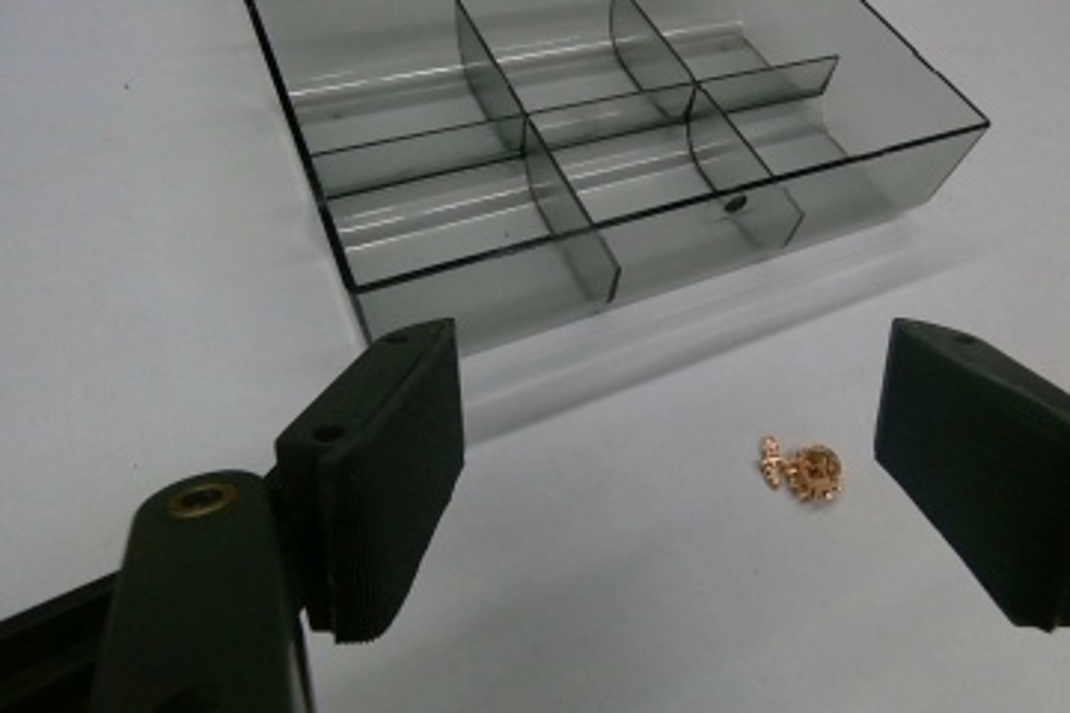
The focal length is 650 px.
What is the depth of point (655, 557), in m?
0.151
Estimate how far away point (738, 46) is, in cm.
25.9
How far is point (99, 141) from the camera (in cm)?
18.8
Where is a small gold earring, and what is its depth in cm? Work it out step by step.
Location: (803, 470)
Edge pixels: (758, 464), (840, 478)
Size in pixels = √((840 − 758)² + (478 − 464)²) = 83 px
Real size ≈ 2.1 cm
Depth = focal length × real size ÷ size in pixels = 650 × 2.1 ÷ 83 = 16.4 cm
